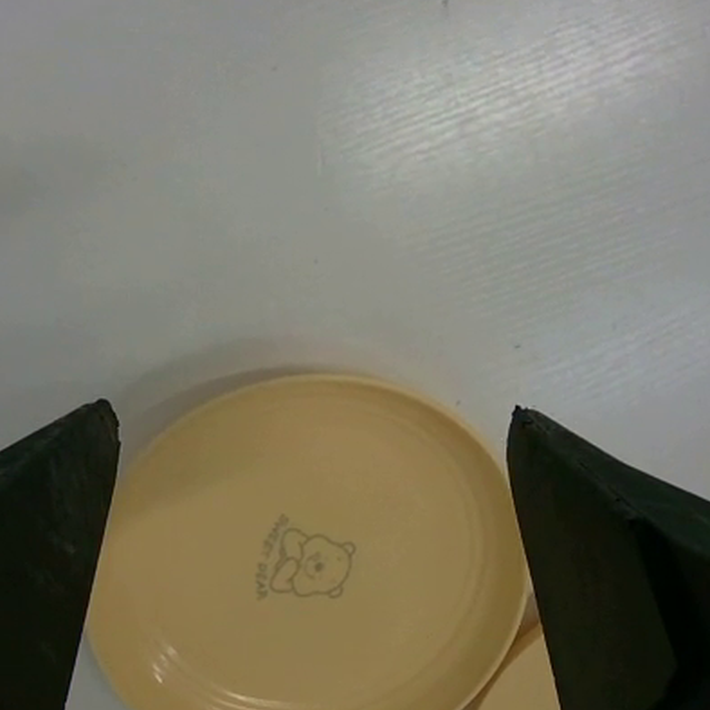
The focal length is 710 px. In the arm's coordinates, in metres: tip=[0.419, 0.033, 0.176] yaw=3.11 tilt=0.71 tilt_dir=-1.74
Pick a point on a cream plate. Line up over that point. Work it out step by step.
Cream plate: pixel (312, 581)
Where the gripper would land: (290, 321)
Error right in the image: about 0.008 m
Error up in the image: about -0.124 m
Image right, in the arm's axes = (cos(yaw), sin(yaw)) = (cos(3.11), sin(3.11)) = (-1.000, 0.032)
Image up, in the arm's axes = (-sin(yaw), cos(yaw)) = (-0.032, -1.000)
Move = error right * image right + error up * image up = 0.008 * (-1.000, 0.032) + (-0.124) * (-0.032, -1.000) = (-0.004, 0.124) m
New position = tip + move = (0.419, 0.033) + (-0.004, 0.124) = (0.415, 0.157) m
Distance to move = sqrt((-0.004)^2 + 0.124^2) = 0.124 m
Already lined up (within 0.02 m)? 0.124 >= 0.02, so no
